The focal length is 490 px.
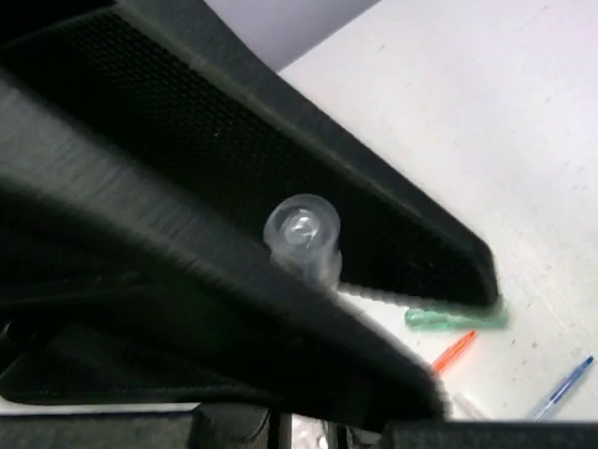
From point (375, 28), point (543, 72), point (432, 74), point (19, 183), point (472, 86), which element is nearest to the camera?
point (19, 183)

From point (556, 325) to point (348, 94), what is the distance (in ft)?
1.19

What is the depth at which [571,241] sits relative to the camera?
1.280 ft

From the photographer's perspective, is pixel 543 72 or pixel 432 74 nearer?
pixel 543 72

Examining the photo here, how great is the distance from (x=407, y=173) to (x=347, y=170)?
45.3 centimetres

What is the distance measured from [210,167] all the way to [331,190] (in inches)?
0.88

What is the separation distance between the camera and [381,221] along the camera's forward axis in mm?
69

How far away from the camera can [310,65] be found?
66.1cm

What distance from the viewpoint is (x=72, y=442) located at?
33 mm

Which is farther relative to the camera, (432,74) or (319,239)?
(432,74)

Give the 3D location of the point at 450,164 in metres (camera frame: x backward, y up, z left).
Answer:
(-0.482, 0.059, -0.151)

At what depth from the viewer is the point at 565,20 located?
49.8 cm

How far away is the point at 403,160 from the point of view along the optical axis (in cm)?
51.4

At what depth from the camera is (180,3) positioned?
0.07m

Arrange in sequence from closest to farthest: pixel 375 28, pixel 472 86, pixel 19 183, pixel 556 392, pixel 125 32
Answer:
pixel 19 183 < pixel 125 32 < pixel 556 392 < pixel 472 86 < pixel 375 28

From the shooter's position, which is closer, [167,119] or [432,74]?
[167,119]

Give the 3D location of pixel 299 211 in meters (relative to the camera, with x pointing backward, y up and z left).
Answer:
(-0.077, 0.002, 0.000)

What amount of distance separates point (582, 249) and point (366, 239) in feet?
1.24

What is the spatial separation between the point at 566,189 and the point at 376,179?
0.41 m

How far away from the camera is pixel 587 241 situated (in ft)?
1.26

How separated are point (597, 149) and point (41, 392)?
1.518ft

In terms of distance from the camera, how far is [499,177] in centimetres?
45.0

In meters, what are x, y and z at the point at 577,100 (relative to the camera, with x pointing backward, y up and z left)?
(-0.448, 0.115, -0.259)
